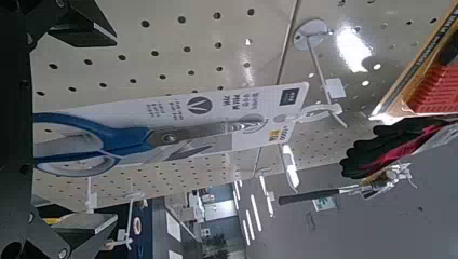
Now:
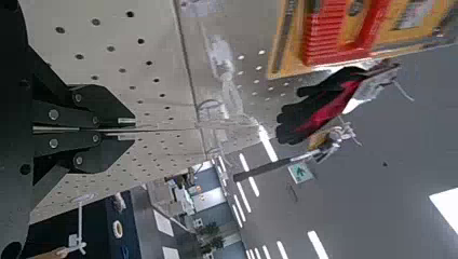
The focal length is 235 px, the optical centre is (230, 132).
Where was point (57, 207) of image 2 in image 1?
[111, 200]
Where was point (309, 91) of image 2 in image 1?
[384, 130]
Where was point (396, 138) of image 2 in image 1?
[436, 182]
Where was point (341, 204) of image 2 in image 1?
[363, 241]
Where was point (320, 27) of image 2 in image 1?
[445, 79]
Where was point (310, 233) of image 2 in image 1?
out of view
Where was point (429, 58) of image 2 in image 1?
out of view
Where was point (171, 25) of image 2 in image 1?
[279, 54]
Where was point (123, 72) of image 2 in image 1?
[221, 90]
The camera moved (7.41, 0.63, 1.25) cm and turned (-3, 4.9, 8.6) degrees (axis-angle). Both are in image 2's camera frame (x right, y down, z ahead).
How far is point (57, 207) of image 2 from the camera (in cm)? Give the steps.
In image 1: (111, 200)
Lens distortion: small
Without the rotation = (111, 200) rotated by (3, -4.9, -8.6) degrees = (98, 209)
Shift in x = 98 - 57 = 41 px
Pixels from centre = 98 - 230 = -132 px
Depth = (focal length × move right - pixels from centre × move ahead) / shift = (235 × 7.41 - (-132) × 1.25) / 41 = (1741.35 - (-165)) / 41 = 1906.35 / 41 = 46.5 cm
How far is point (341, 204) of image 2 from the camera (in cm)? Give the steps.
In image 1: (363, 241)
Lens distortion: small
Without the rotation = (363, 241) rotated by (3, -4.9, -8.6) degrees = (348, 204)
Shift in x = 348 - 341 = 7 px, too small to triangulate
Estimated depth ≈ 214.0 cm
